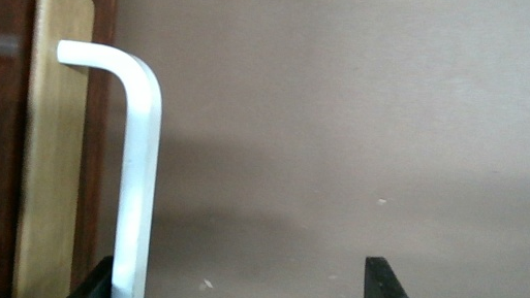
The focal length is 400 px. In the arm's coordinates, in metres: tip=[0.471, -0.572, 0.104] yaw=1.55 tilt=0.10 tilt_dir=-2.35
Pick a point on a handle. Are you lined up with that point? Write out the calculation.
Handle: at (139, 186)
Where the gripper would land: (269, 213)
Gap right in the picture ≈ -0.027 m
Gap up in the picture ≈ 0.045 m
Picture right, in the arm's axes = (cos(yaw), sin(yaw)) = (cos(1.55), sin(1.55)) = (0.021, 1.000)
Picture up, in the arm's axes = (-sin(yaw), cos(yaw)) = (-1.000, 0.021)
Move = gap right · picture right + gap up · picture up = -0.027 · (0.021, 1.000) + 0.045 · (-1.000, 0.021) = (-0.046, -0.026) m
Goal = tip + move = (0.471, -0.572) + (-0.046, -0.026) = (0.425, -0.598) m
Distance to move = √((-0.046)² + (-0.026)²) = 0.053 m
Lined up (within 0.02 m)? 0.053 ≥ 0.02, so no
